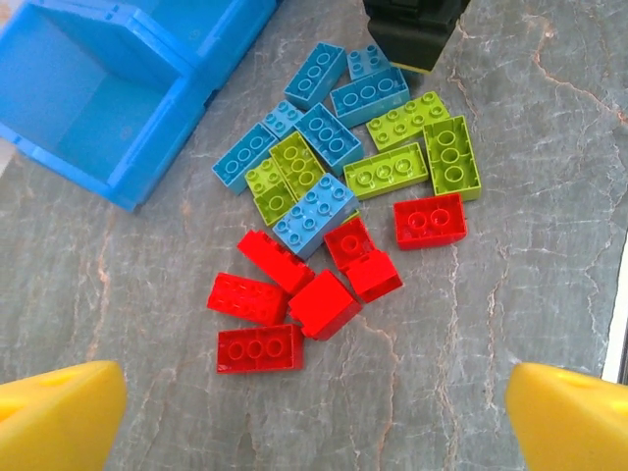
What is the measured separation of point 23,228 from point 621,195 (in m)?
0.605

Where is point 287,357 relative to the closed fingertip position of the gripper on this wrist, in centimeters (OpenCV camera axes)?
(-1.7, 5.4, 18.8)

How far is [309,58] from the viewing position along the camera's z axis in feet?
1.216

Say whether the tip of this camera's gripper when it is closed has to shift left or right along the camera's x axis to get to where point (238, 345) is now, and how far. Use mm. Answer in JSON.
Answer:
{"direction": "left", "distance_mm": 55}

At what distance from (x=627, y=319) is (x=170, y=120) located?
15.64 inches

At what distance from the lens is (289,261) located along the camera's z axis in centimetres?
29.3

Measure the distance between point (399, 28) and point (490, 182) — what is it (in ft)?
0.426

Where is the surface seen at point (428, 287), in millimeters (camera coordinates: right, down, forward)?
(87, 37, 281)

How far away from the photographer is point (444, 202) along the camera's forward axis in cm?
27.8

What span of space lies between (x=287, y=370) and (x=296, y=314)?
0.043 meters

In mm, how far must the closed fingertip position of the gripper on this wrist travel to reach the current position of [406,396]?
194

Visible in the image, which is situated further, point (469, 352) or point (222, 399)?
point (222, 399)

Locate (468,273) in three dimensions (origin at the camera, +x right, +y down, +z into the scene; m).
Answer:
(0.114, 0.026, 0.274)

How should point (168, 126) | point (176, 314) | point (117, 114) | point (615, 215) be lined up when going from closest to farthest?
point (615, 215)
point (176, 314)
point (168, 126)
point (117, 114)

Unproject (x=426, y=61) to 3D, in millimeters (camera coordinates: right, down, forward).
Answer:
(86, -129, 283)

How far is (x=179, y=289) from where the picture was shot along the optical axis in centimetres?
35.7

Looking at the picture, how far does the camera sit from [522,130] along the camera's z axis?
29.7 centimetres

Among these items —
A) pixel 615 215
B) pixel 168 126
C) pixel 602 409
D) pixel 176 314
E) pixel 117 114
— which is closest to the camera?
pixel 602 409

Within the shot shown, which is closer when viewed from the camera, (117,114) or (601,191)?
(601,191)

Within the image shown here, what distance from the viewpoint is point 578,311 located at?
24.3 cm

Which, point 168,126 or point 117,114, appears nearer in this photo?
point 168,126

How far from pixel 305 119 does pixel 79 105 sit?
0.349 meters

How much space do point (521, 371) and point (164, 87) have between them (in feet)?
1.489

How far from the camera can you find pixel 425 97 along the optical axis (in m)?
0.325

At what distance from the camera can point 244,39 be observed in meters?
0.415

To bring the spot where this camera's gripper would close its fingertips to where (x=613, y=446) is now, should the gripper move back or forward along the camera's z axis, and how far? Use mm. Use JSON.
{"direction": "back", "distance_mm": 31}

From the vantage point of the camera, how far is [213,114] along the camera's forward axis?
0.424 m
